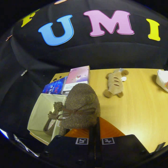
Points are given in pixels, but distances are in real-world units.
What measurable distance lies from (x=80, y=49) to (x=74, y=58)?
11.8 cm

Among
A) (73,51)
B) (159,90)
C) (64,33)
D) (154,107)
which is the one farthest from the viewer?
(73,51)

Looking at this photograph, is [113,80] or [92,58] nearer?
[113,80]

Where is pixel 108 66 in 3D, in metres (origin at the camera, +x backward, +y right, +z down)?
(-0.667, 0.221, -0.185)

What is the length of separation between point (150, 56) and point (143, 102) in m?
0.510

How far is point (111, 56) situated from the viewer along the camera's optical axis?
0.579 metres

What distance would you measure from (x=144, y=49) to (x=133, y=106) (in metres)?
0.546

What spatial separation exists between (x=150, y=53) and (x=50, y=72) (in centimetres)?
110.7

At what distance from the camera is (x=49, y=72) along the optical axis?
88.0 centimetres

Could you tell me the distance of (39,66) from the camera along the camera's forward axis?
0.805 m

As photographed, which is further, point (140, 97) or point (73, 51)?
point (73, 51)

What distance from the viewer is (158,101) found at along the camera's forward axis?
27.7cm

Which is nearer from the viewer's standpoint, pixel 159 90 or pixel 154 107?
pixel 154 107

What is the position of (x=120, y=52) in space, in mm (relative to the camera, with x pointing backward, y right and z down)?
(-525, 288, -304)

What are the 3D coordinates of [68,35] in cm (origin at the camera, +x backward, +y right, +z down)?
(-48.5, -14.5, -44.0)

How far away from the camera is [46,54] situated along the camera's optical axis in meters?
0.664

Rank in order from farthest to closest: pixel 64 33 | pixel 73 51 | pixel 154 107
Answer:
pixel 73 51
pixel 64 33
pixel 154 107

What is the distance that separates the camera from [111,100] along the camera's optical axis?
0.419 metres

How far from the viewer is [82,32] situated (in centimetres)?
44.9

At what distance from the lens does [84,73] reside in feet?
1.731

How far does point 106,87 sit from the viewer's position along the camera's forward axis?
0.493 meters

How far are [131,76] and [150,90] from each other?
0.602 ft

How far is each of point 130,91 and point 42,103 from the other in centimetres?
55.1
